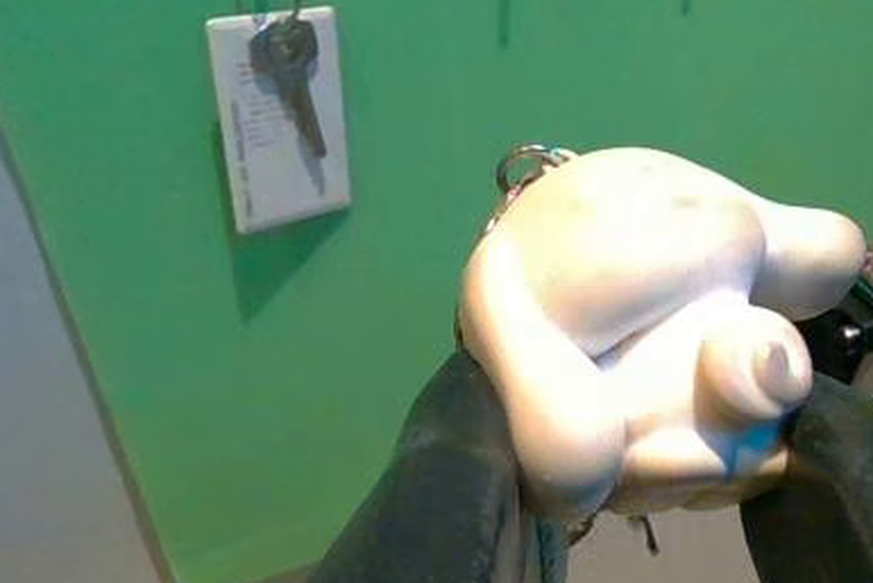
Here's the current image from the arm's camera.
How wide does the cream-coloured charm located at (633, 296) measure in centimeters? A rough figure will do. Format: JSON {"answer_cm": 3}
Please report the distance between the lens and the white card located at (280, 182). In centimeters, please. A rough figure will do. Format: JSON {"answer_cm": 38}
